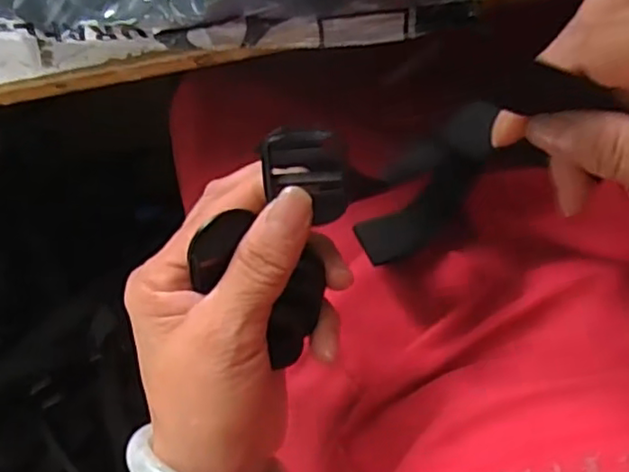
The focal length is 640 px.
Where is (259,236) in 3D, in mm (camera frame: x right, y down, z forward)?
(-20, 0, 235)

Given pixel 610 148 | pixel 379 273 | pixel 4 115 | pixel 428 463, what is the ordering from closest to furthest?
pixel 610 148, pixel 428 463, pixel 379 273, pixel 4 115

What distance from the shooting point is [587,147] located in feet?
0.727

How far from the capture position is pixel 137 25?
0.316 meters

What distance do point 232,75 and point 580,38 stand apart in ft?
0.797

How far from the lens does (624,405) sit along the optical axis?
0.225 meters

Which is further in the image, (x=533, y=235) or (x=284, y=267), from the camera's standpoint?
(x=533, y=235)

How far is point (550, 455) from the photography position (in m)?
0.227

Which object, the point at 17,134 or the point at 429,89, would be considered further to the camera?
the point at 17,134

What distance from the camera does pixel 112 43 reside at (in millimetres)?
328

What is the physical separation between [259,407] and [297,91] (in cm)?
21.8

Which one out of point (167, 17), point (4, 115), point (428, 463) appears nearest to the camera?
point (428, 463)

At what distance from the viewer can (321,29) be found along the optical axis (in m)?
0.315

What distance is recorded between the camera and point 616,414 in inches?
8.82

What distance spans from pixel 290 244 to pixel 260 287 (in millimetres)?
19

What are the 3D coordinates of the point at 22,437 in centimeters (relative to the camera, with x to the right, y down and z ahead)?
(-32.4, 22.3, 70.8)

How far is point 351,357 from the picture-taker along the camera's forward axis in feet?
1.104

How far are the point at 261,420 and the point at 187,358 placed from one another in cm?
3.9

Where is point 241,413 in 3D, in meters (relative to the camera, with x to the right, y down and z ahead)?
(-0.027, 0.065, 0.234)

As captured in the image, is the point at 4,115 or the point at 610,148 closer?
the point at 610,148

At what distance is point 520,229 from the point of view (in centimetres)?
34.0

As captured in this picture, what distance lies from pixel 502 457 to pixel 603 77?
0.457 feet

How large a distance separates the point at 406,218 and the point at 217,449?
0.158 m
